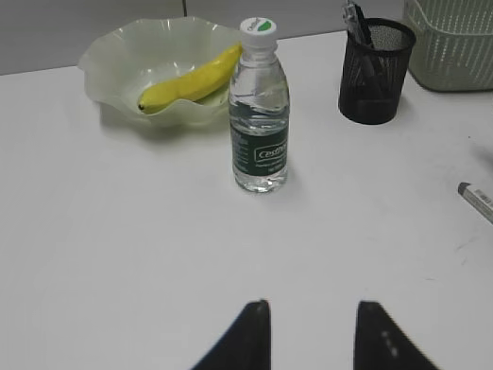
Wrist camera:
**What distance separates the bottle from the camera?**
41.4 cm.

**the pen holder, width**
7.4 cm.

**how long the pen holder in real life**
12.5 cm.

